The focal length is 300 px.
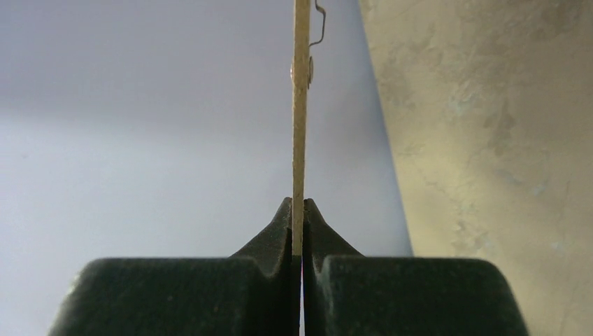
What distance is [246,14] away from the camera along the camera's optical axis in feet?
1.988

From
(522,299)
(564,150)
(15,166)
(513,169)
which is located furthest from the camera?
(15,166)

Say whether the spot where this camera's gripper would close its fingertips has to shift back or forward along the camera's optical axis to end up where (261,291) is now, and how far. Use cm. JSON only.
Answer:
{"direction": "back", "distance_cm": 10.7}

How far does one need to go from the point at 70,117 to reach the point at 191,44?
0.264 metres

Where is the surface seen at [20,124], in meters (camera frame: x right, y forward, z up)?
(-0.514, 0.548, 0.088)

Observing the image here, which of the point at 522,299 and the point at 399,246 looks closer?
the point at 522,299

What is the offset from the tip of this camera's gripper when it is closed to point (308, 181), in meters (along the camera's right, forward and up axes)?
(0.016, 0.517, -0.003)

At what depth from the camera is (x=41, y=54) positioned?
542 millimetres

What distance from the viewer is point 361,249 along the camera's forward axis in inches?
27.97

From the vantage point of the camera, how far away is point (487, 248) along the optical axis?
447mm

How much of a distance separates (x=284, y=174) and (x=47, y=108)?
461 mm

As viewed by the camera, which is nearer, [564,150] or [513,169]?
[564,150]

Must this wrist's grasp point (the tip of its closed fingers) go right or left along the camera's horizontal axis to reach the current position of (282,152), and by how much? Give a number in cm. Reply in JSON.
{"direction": "left", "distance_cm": 4.0}

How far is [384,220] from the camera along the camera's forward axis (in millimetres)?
714

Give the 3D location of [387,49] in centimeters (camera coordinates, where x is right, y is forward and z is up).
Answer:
(15.6, 55.5, 22.7)

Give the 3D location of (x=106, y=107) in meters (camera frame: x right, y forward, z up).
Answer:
(-0.372, 0.573, 0.125)

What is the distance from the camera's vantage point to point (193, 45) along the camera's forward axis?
1.942 ft

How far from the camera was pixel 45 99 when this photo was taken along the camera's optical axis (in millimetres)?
551

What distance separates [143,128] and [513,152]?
61.2 cm

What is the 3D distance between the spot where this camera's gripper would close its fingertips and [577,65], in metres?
0.298

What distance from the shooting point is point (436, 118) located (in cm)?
47.7

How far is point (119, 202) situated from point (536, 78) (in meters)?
0.685

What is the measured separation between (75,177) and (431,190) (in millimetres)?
669

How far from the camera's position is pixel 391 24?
52.2cm

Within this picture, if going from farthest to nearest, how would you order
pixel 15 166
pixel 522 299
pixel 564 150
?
pixel 15 166, pixel 522 299, pixel 564 150

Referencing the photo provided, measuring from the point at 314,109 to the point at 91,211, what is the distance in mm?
490
